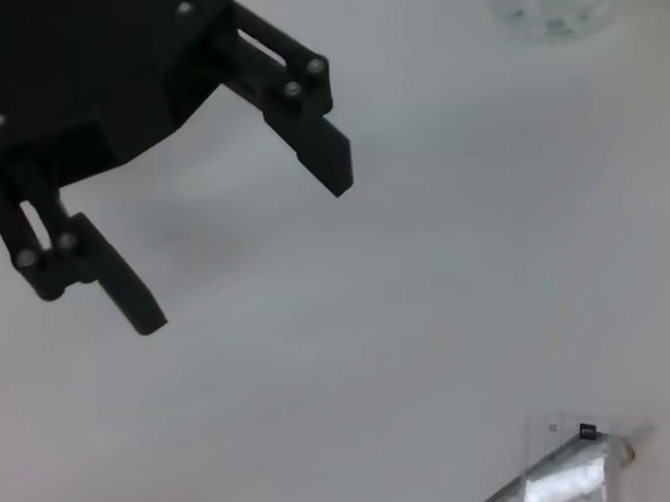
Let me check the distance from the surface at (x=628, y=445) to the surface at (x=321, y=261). They're about 12.7 cm apart.
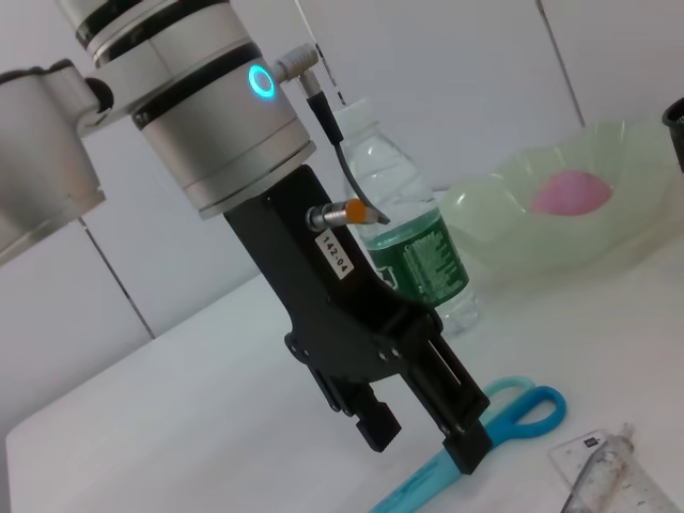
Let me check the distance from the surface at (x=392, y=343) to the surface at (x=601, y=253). They're about 27.2 cm apart.
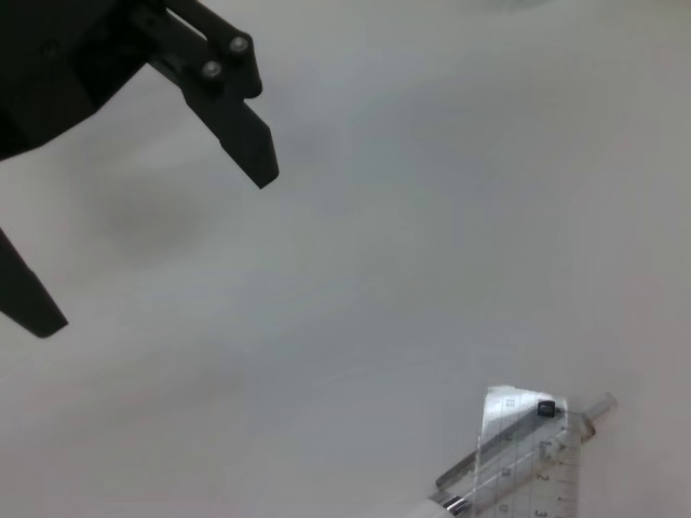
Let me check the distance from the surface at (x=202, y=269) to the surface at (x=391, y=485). They're about 10.4 cm apart.
